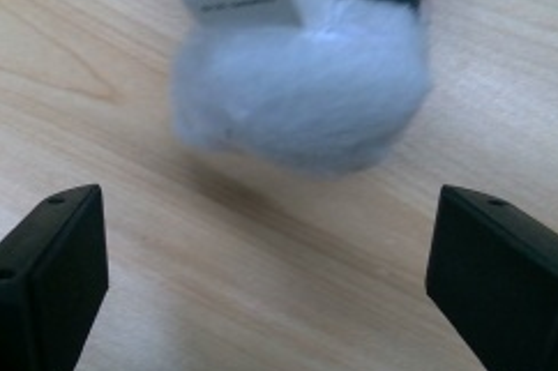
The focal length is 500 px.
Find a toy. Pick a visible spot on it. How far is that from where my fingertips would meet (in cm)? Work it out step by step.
Where the fingertips would meet: pixel (267, 229), depth ~ 11.2 cm
Toy: pixel (310, 61), depth ~ 8.6 cm
Forward = object depth - fingertip depth = 8.6 - 11.2 = -2.6 cm
Right of the fingertips ~ 0.5 cm
Down from the fingertips ~ -3.0 cm
Straight-line distance = sqrt(forward**2 + right**2 + down**2) = sqrt((-2.6)**2 + 0.5**2 + (-3.0)**2) = 4.0 cm
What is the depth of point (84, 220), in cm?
9.0
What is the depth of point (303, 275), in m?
0.14
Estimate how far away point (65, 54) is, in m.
0.14
